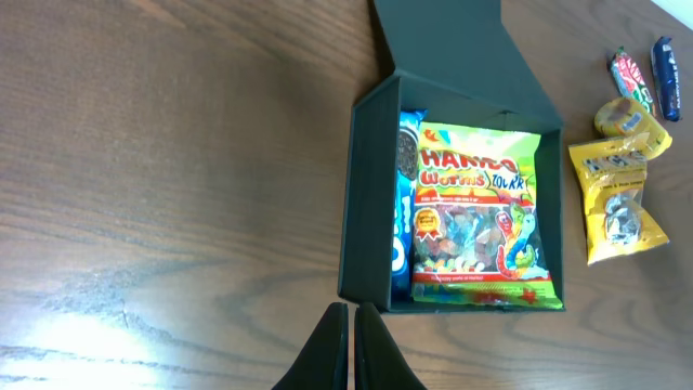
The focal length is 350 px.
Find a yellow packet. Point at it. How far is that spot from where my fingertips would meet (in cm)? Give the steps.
Where the fingertips would meet: at (346, 319), depth ≈ 9.5 cm
Yellow packet: at (610, 160), depth ≈ 47.1 cm
Forward = object depth - fingertip depth = 47.1 - 9.5 = 37.6 cm
Right of the fingertips ≈ 35.3 cm
Down from the fingertips ≈ -8.0 cm
Straight-line distance = √(forward² + right² + down²) = √(37.6² + 35.3² + (-8.0)²) = 52.2 cm
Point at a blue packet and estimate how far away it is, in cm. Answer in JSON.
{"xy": [409, 117], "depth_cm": 31.8}
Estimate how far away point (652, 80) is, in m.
0.600
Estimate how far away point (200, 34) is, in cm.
29.2
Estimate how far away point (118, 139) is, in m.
0.258
